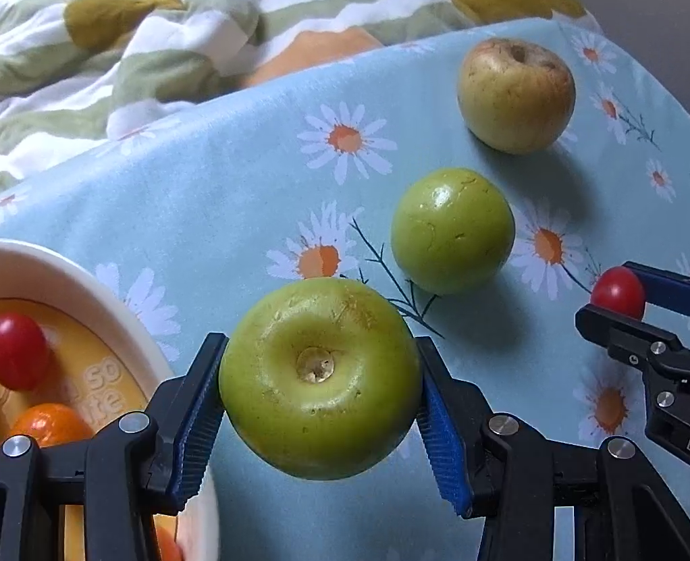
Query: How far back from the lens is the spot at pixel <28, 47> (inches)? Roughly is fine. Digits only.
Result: 14
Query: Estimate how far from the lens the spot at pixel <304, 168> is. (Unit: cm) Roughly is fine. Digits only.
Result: 21
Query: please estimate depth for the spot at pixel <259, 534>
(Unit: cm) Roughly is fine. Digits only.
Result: 15
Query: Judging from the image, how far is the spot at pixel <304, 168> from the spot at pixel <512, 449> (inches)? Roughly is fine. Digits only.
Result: 7
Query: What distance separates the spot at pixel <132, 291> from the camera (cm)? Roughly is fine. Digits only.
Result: 17
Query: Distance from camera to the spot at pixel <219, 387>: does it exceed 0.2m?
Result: No.
